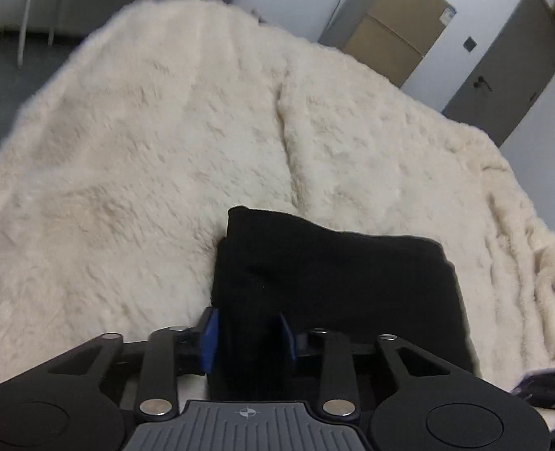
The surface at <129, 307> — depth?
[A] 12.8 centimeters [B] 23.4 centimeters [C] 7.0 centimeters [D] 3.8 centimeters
A
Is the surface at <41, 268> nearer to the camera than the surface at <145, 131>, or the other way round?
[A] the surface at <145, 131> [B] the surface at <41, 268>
B
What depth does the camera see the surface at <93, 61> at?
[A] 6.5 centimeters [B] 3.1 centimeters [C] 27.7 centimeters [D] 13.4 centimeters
C
